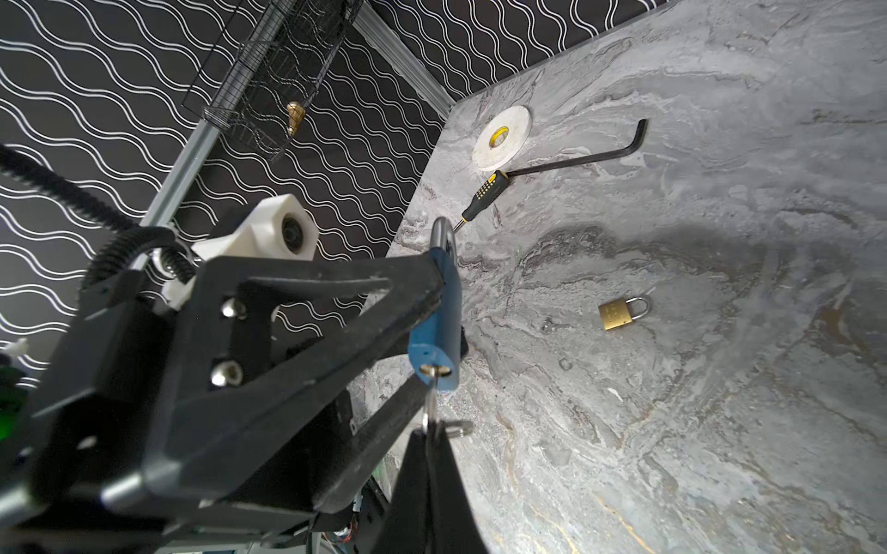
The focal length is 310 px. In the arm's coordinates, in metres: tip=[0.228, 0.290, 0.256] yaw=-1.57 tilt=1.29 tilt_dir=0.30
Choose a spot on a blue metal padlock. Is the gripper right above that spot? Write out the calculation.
Blue metal padlock: at (435, 339)
Spot straight below the gripper: (663, 501)
Gap right in the picture ≈ 0.016 m, ignoring height (the point only appears left of the landing spot because of the viewpoint)
Gap up in the picture ≈ 0.023 m
Picture right, in the arm's axes = (cos(yaw), sin(yaw)) = (cos(-1.57), sin(-1.57)) = (0.001, -1.000)
Picture up, in the arm's axes = (-sin(yaw), cos(yaw)) = (1.000, 0.001)
Move = gap right × picture right + gap up × picture up = 0.016 × (0.001, -1.000) + 0.023 × (1.000, 0.001) = (0.023, -0.016) m
Target = tip + move = (0.228, 0.290) + (0.023, -0.016) = (0.251, 0.274) m
Distance to move = √(0.023² + (-0.016)²) = 0.028 m
Lined up (within 0.02 m)? 0.028 ≥ 0.02, so no
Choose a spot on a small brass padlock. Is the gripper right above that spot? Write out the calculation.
Small brass padlock: at (617, 316)
Spot straight below the gripper: (663, 501)
Gap right in the picture ≈ 0.023 m, ignoring height (the point only appears left of the landing spot because of the viewpoint)
Gap up in the picture ≈ 0.131 m
Picture right, in the arm's axes = (cos(yaw), sin(yaw)) = (cos(-1.57), sin(-1.57)) = (0.001, -1.000)
Picture up, in the arm's axes = (-sin(yaw), cos(yaw)) = (1.000, 0.001)
Move = gap right × picture right + gap up × picture up = 0.023 × (0.001, -1.000) + 0.131 × (1.000, 0.001) = (0.131, -0.023) m
Target = tip + move = (0.228, 0.290) + (0.131, -0.023) = (0.359, 0.267) m
Distance to move = √(0.131² + (-0.023)²) = 0.133 m
Lined up (within 0.02 m)? 0.133 ≥ 0.02, so no
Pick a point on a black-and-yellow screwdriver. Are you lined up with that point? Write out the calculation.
Black-and-yellow screwdriver: at (497, 183)
Spot straight below the gripper: (663, 501)
Gap right in the picture ≈ -0.054 m
Gap up in the picture ≈ 0.382 m
Picture right, in the arm's axes = (cos(yaw), sin(yaw)) = (cos(-1.57), sin(-1.57)) = (0.001, -1.000)
Picture up, in the arm's axes = (-sin(yaw), cos(yaw)) = (1.000, 0.001)
Move = gap right × picture right + gap up × picture up = -0.054 × (0.001, -1.000) + 0.382 × (1.000, 0.001) = (0.382, 0.054) m
Target = tip + move = (0.228, 0.290) + (0.382, 0.054) = (0.610, 0.344) m
Distance to move = √(0.382² + 0.054²) = 0.386 m
Lined up (within 0.02 m)? 0.386 ≥ 0.02, so no
